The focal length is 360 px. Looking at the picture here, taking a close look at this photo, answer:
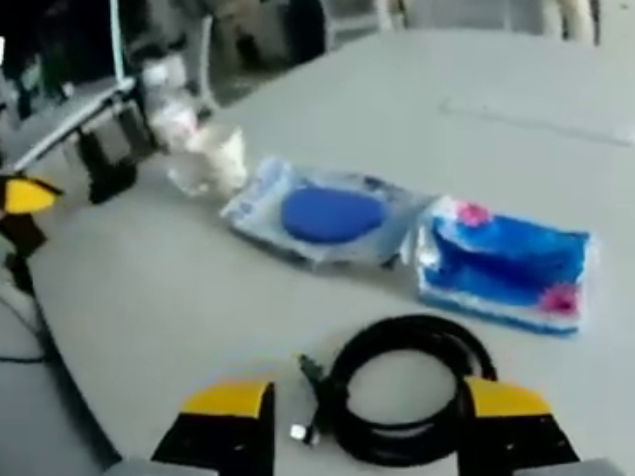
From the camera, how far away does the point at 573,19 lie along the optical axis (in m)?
1.781

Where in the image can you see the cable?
[394, 387]

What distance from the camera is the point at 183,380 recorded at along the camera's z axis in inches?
10.22

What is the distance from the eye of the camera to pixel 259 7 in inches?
140.90

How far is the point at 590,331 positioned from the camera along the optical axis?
0.199 m

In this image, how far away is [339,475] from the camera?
0.184 metres

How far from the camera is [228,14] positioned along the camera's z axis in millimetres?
3677

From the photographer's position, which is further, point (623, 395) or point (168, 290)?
point (168, 290)

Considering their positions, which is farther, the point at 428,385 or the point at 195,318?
the point at 195,318

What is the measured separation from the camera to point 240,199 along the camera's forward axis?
0.394m

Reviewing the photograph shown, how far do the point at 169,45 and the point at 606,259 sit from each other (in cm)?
476.5

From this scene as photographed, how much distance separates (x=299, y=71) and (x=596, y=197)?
2.382 ft

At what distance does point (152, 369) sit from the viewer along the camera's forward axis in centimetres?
27.3

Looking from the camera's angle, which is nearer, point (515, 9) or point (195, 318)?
point (195, 318)

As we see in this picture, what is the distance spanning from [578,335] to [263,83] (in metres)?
3.675

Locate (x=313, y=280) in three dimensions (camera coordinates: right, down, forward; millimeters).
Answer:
(-4, 36, 308)

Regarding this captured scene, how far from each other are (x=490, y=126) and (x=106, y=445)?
1.821 feet

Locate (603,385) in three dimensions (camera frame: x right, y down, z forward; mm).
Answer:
(179, 99, 169)
